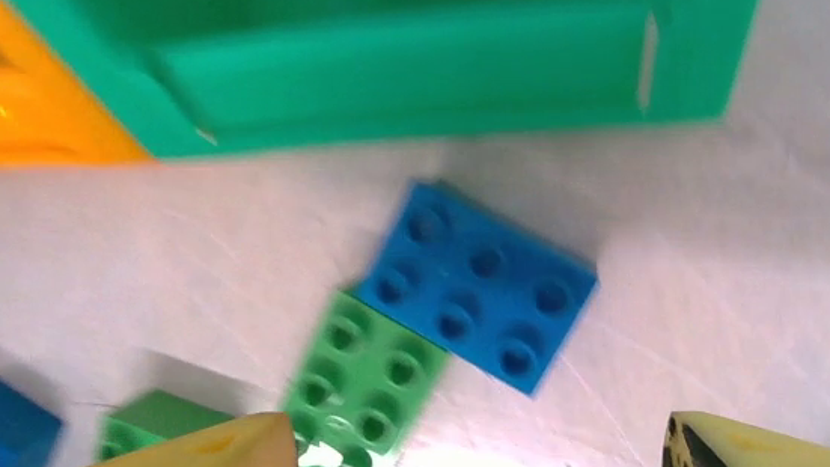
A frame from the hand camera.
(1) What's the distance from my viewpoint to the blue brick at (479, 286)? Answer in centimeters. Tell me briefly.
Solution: Maybe 13.6 centimeters.
